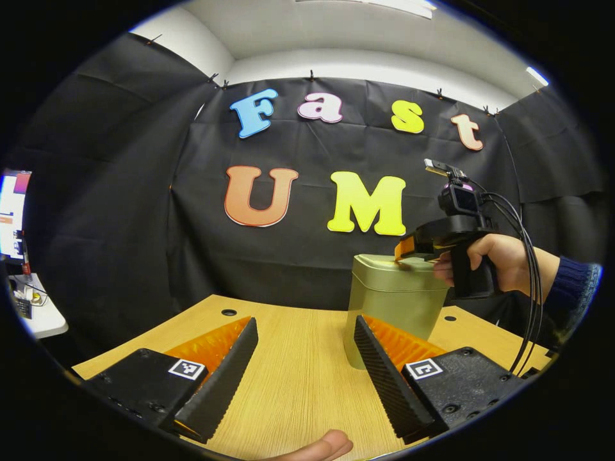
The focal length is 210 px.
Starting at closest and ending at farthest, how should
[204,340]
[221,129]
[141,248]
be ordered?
[204,340] < [141,248] < [221,129]

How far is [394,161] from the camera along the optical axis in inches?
32.90

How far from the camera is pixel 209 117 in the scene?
0.781 meters

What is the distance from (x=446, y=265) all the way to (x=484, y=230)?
9.8 centimetres

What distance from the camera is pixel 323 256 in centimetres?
79.4

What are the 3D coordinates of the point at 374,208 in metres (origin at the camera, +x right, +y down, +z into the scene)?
(0.280, -0.106, 0.821)

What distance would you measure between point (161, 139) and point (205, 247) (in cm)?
57.1

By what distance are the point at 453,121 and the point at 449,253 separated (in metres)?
1.080

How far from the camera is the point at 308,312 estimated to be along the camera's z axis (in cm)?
67.6

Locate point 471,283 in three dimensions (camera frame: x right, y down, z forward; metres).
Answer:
(0.219, 0.078, 0.200)

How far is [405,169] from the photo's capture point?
2.737 ft

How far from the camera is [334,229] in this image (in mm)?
808

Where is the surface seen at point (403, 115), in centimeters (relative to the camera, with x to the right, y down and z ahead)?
(49.1, -68.0, 81.8)

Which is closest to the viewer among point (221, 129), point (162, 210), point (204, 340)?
point (204, 340)

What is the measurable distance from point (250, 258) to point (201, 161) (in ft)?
1.751

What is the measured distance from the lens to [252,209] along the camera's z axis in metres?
0.790

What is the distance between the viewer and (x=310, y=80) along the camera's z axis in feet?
2.721

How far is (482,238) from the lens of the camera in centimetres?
19.8

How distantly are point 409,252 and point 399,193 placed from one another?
633mm

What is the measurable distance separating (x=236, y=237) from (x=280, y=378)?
604mm

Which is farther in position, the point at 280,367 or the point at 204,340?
the point at 280,367

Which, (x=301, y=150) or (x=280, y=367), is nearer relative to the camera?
(x=280, y=367)
